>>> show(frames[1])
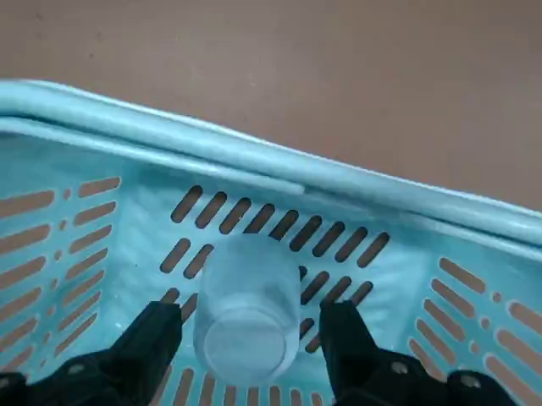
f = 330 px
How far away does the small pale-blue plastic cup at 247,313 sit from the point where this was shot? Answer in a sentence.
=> From the viewpoint of this photo, the small pale-blue plastic cup at 247,313 is 16.6 centimeters away.
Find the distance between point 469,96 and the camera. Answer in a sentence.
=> Measured from the camera, point 469,96 is 23.7 centimeters away.
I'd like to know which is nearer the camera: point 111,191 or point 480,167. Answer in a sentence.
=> Of the two, point 111,191 and point 480,167, the one nearest the camera is point 111,191.
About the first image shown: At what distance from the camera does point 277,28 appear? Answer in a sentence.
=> The distance between the lens and point 277,28 is 22.3 centimeters.
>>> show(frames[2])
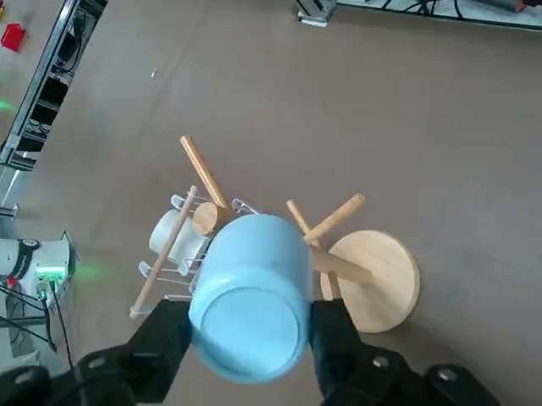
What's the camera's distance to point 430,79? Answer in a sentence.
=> The depth of point 430,79 is 51.1 centimeters.
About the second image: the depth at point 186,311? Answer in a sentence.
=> Point 186,311 has a depth from the camera of 13.0 centimeters.
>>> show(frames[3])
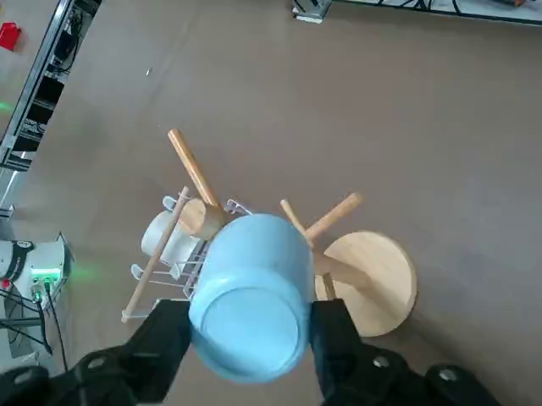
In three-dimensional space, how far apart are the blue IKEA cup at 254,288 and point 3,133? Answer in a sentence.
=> The blue IKEA cup at 254,288 and point 3,133 are 263.3 centimeters apart.
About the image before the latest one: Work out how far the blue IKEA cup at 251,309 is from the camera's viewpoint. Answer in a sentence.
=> From where the picture was taken, the blue IKEA cup at 251,309 is about 12.2 centimeters away.
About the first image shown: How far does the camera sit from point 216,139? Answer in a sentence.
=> The range from the camera to point 216,139 is 8.8 centimeters.
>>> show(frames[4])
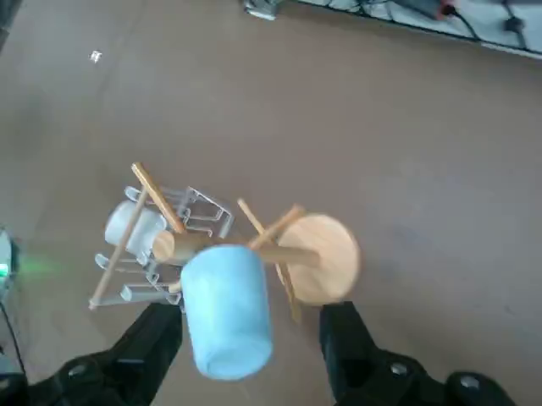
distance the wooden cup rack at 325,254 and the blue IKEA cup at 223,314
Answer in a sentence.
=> Measured in 3D, the distance from the wooden cup rack at 325,254 to the blue IKEA cup at 223,314 is 31.9 centimeters.
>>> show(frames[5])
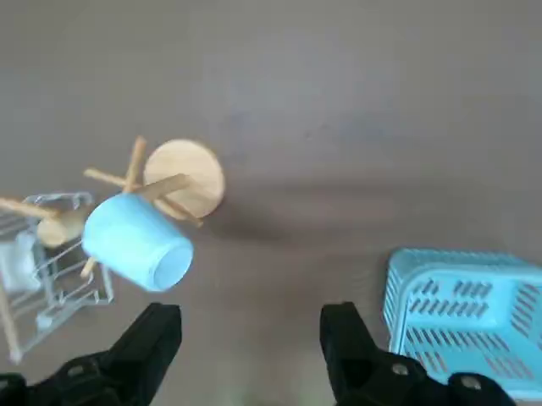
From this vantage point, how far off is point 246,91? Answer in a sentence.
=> Measured from the camera, point 246,91 is 57.2 centimeters away.
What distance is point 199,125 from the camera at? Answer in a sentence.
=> The camera is separated from point 199,125 by 59.1 centimeters.
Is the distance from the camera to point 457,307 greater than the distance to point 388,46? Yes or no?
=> yes
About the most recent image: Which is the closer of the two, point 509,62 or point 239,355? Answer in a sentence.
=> Looking at point 509,62 and point 239,355, the camera sits closer to point 509,62.
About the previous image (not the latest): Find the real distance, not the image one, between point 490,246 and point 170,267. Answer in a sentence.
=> Taking depth into account, point 490,246 and point 170,267 are 59.2 centimeters apart.
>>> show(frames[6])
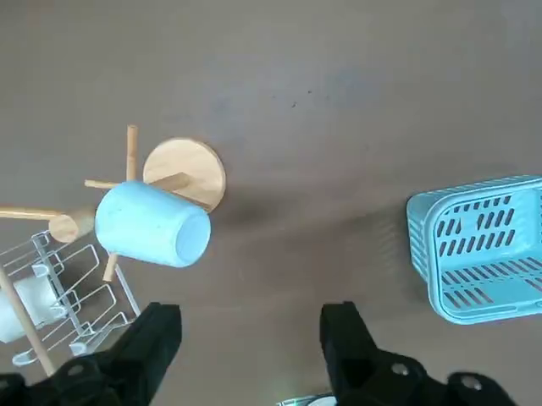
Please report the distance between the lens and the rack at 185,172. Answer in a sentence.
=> The camera's distance to the rack at 185,172 comes out to 59.3 centimeters.
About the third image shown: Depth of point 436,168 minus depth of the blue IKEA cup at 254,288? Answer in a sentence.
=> Subtracting the depth of the blue IKEA cup at 254,288 from that of point 436,168 gives 34.3 centimeters.
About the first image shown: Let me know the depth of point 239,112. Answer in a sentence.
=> The range from the camera to point 239,112 is 23.3 centimeters.
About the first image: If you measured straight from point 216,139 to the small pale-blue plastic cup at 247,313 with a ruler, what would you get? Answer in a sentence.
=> The small pale-blue plastic cup at 247,313 lies at a distance from point 216,139 of about 10.7 centimeters.
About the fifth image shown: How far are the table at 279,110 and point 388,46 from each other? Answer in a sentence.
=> From the table at 279,110 to point 388,46 it is 20.8 centimeters.
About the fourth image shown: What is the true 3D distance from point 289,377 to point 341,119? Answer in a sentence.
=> Between point 289,377 and point 341,119, the distance is 45.3 centimeters.
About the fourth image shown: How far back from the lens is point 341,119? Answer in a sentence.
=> The distance between the lens and point 341,119 is 57.6 centimeters.
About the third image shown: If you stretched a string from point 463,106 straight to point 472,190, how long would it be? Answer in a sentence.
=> distance from point 463,106 to point 472,190 is roughly 12.3 centimeters
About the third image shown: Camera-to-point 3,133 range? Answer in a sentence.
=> Along the camera's viewing axis, point 3,133 is 206.2 centimeters out.
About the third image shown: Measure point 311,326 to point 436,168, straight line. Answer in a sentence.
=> A straight line from point 311,326 to point 436,168 would be 41.2 centimeters long.
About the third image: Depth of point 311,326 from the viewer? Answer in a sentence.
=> From where the picture was taken, point 311,326 is about 12.6 centimeters away.
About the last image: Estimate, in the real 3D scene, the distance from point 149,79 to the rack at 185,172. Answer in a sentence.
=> The distance from point 149,79 to the rack at 185,172 is 17.5 centimeters.
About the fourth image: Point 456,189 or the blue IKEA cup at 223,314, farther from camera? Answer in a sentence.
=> Of point 456,189 and the blue IKEA cup at 223,314, the more distant from the viewpoint is point 456,189.
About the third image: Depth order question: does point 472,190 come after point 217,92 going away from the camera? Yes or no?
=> no
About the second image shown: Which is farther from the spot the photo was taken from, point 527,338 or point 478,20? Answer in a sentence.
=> Of point 527,338 and point 478,20, the more distant from the viewpoint is point 478,20.
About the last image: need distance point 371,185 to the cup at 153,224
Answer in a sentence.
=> From point 371,185 to the cup at 153,224 it is 42.9 centimeters.
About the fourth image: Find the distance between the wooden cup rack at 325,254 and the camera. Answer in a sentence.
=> In camera coordinates, the wooden cup rack at 325,254 has a depth of 54.0 centimeters.
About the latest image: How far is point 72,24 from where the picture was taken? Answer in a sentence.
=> Point 72,24 has a depth from the camera of 55.6 centimeters.
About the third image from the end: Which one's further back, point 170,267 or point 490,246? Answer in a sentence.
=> Between point 170,267 and point 490,246, the one lying at greater depth is point 170,267.
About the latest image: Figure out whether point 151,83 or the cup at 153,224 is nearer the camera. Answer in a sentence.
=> Looking at the cup at 153,224 and point 151,83, the camera sits closer to the cup at 153,224.
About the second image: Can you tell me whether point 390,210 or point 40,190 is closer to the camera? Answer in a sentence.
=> In the comparison between point 390,210 and point 40,190, the closer to the camera is point 390,210.
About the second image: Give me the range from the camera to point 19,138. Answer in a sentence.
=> Measured from the camera, point 19,138 is 209.4 centimeters away.
